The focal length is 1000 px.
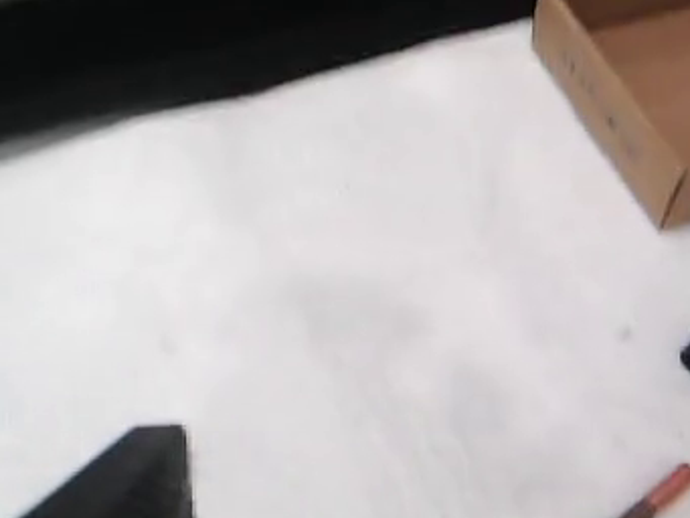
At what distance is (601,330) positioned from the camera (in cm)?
44.5

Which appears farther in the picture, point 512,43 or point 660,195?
point 512,43

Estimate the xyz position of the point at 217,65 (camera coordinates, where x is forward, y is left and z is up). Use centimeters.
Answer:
(54.0, 6.7, 10.3)

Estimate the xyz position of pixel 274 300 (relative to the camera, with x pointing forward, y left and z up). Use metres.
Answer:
(0.460, 0.032, -0.019)

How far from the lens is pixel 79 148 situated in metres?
0.511

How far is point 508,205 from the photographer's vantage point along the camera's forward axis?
484mm

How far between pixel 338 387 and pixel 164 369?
2.97 inches

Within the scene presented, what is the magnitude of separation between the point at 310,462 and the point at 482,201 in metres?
0.154

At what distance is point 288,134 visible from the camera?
1.679ft

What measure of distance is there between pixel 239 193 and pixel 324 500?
0.160m

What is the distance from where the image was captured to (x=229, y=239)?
47.9 centimetres

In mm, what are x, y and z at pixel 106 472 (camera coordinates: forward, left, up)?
(105, 24, -22)

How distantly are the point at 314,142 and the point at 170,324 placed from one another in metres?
0.119

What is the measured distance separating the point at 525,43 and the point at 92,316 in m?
0.268

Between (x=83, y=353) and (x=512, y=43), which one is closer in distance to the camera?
(x=83, y=353)

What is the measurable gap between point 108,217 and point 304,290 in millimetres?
102

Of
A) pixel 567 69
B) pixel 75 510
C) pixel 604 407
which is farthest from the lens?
pixel 567 69

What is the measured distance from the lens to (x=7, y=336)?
0.455m

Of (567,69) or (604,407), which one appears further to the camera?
(567,69)

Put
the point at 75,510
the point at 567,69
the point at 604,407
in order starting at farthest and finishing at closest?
the point at 567,69 → the point at 604,407 → the point at 75,510

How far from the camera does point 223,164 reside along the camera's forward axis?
1.647 ft

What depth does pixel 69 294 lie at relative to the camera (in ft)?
1.528

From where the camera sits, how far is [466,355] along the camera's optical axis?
441 mm
